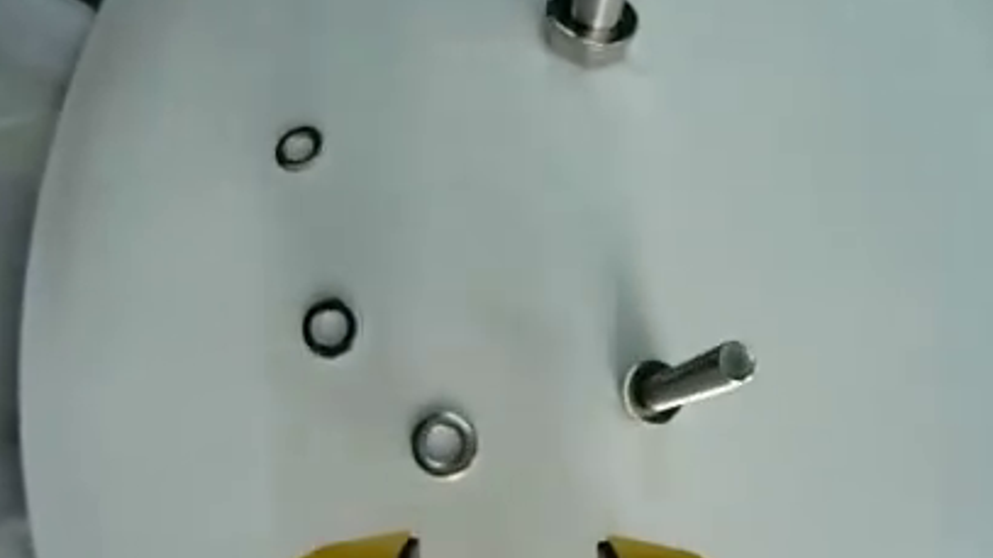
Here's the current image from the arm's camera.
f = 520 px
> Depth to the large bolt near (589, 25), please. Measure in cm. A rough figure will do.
Approximately 16 centimetres.
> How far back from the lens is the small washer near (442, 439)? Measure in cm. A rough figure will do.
Approximately 15 centimetres.
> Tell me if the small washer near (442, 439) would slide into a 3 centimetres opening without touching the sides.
Yes.
